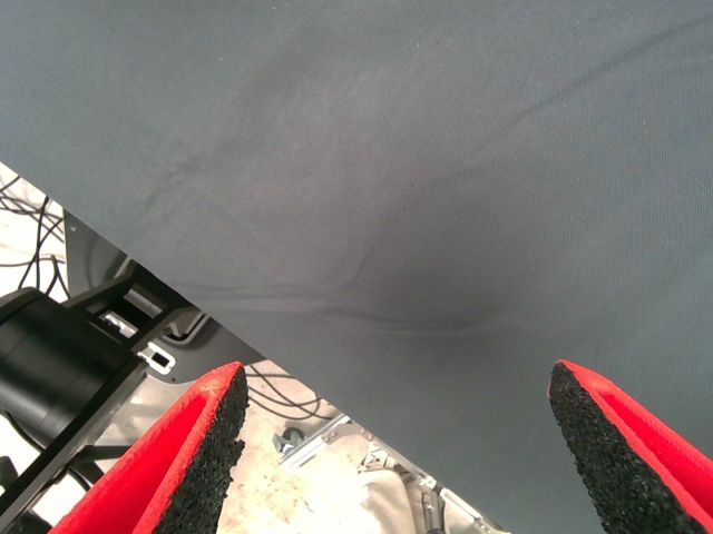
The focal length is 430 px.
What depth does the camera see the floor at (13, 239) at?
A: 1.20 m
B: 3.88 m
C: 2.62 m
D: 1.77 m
A
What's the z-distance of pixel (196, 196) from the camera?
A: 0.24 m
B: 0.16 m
A
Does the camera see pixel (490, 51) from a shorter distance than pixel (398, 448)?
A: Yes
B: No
A
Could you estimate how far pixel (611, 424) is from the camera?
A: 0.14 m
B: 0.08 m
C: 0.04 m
B
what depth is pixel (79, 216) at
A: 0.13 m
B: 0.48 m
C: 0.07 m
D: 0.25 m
D
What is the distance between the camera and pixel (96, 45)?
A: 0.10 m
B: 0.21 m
B
